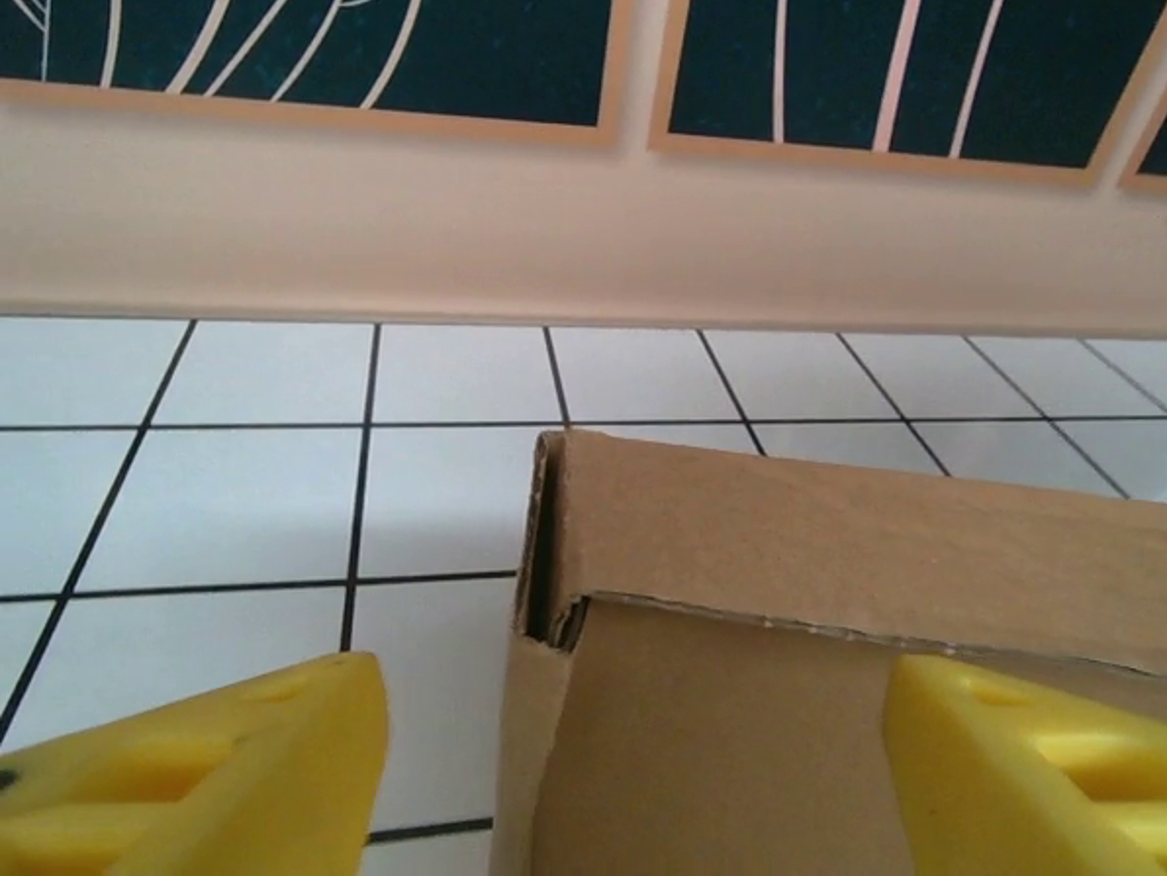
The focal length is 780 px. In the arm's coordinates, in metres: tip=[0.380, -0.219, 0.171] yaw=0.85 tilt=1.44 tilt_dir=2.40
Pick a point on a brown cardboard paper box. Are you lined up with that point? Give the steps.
Brown cardboard paper box: pixel (719, 606)
Going straight down, the gripper lands: below the picture
Offset right in the picture ≈ 0.014 m
Offset up in the picture ≈ 0.023 m
Picture right, in the arm's axes = (cos(yaw), sin(yaw)) = (cos(0.85), sin(0.85)) = (0.660, 0.751)
Picture up, in the arm's axes = (-sin(yaw), cos(yaw)) = (-0.751, 0.660)
Move = offset right · picture right + offset up · picture up = 0.014 · (0.660, 0.751) + 0.023 · (-0.751, 0.660) = (-0.008, 0.026) m
Goal = tip + move = (0.380, -0.219) + (-0.008, 0.026) = (0.372, -0.193) m
Distance to move = √((-0.008)² + 0.026²) = 0.027 m
Lined up (within 0.02 m)? 0.027 ≥ 0.02, so no
